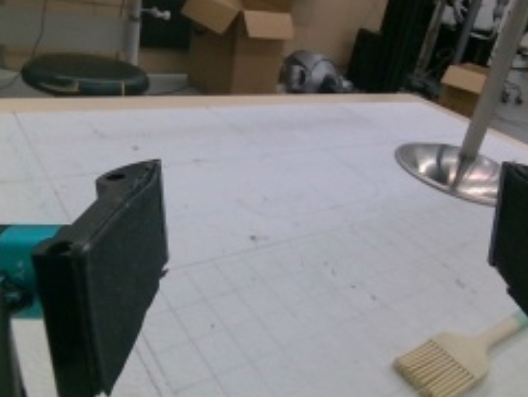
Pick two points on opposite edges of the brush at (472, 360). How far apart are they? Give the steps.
Real size ≈ 3.0 cm
Edge pixels: (453, 332), (485, 379)
Size in the image = √((485 − 453)² + (379 − 332)²) = 57 px
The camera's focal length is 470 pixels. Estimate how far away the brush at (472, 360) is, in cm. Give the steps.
Depth = focal length × real size ÷ size in the image = 470 × 3.0 ÷ 57 = 24.7 cm
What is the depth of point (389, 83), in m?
1.643
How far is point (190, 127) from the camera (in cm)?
48.4
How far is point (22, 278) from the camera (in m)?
0.073
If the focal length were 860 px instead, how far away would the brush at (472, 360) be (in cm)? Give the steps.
Depth = focal length × real size ÷ size in the image = 860 × 3.0 ÷ 57 = 45.3 cm
